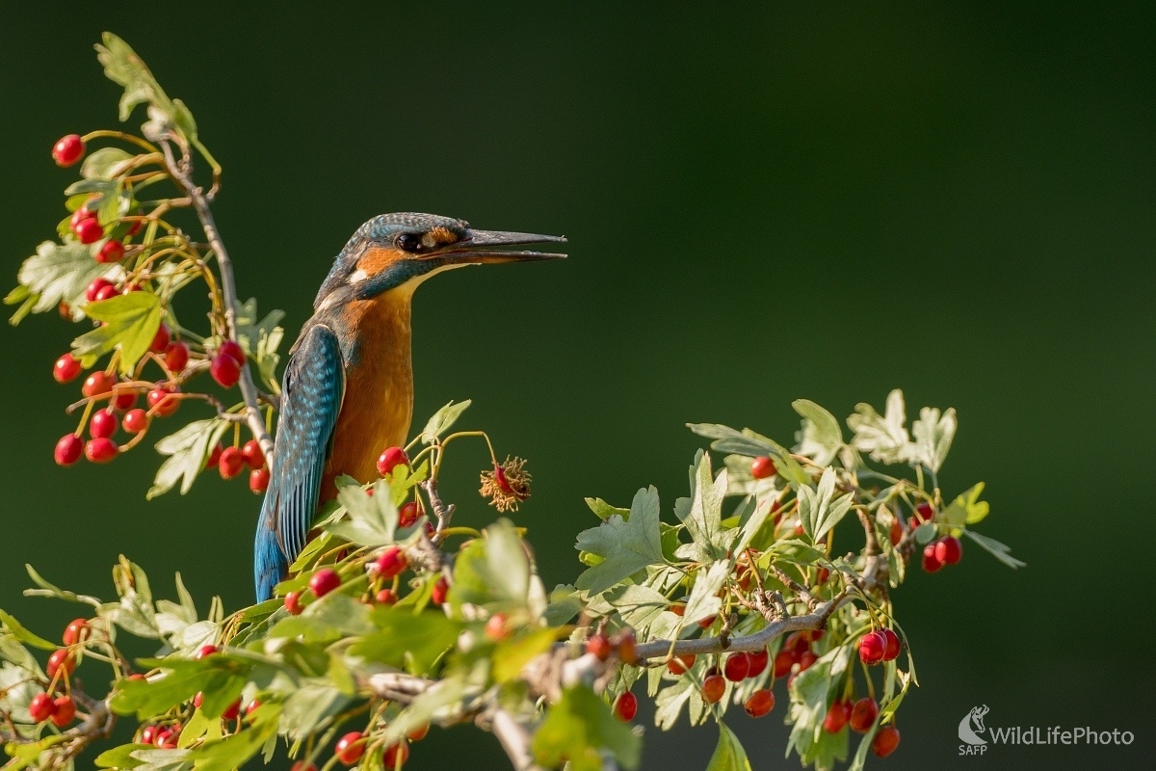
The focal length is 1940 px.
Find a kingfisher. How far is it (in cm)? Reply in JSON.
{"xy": [360, 369], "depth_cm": 55.1}
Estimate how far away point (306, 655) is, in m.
0.356
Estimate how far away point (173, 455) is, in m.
0.493
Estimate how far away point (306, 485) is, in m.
0.529
